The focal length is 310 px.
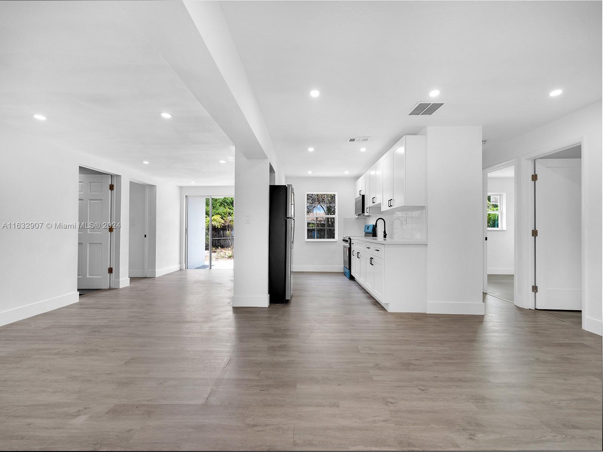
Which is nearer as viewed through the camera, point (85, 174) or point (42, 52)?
point (42, 52)

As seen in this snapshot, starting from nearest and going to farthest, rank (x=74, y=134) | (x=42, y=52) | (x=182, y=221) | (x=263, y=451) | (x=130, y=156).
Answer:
1. (x=263, y=451)
2. (x=42, y=52)
3. (x=74, y=134)
4. (x=130, y=156)
5. (x=182, y=221)

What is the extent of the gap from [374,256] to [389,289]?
0.67m

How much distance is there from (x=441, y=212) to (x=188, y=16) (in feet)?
11.4

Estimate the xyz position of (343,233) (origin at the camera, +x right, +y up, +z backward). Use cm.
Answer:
(111, -19, -806)

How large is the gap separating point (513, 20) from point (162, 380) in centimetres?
334

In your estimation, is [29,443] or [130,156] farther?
[130,156]

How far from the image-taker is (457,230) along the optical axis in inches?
153

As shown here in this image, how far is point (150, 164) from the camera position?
19.5 ft

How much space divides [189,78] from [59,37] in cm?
91

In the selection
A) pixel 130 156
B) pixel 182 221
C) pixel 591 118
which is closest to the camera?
pixel 591 118

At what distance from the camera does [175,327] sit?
339 cm

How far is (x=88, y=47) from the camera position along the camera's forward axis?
7.02ft

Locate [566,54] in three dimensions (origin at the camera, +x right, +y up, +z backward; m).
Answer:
(2.02, 1.31, -2.34)

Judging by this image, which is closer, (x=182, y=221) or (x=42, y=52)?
(x=42, y=52)

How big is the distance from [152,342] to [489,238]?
8138 mm

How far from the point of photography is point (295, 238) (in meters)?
8.01

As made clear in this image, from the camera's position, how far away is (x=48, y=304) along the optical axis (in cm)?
420

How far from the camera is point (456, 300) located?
3910 mm

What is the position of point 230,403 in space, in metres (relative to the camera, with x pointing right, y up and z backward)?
(-0.44, -1.08, -1.88)

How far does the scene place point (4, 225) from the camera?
365cm

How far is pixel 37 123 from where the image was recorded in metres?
3.59

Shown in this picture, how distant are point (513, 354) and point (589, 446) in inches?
47.6
